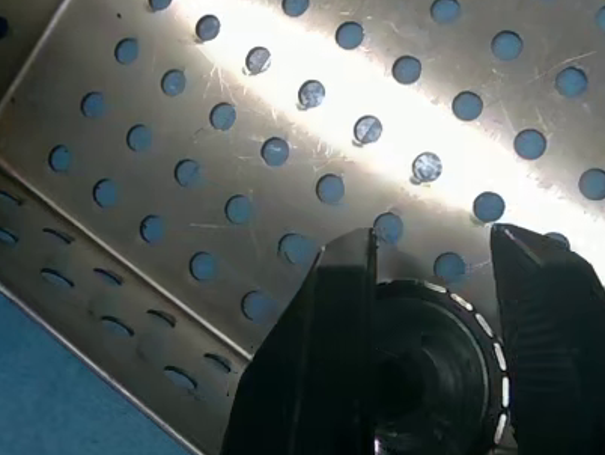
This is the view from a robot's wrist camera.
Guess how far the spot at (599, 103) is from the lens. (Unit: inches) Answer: 4.7 inches
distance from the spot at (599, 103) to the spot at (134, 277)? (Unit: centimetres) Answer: 11.1 centimetres
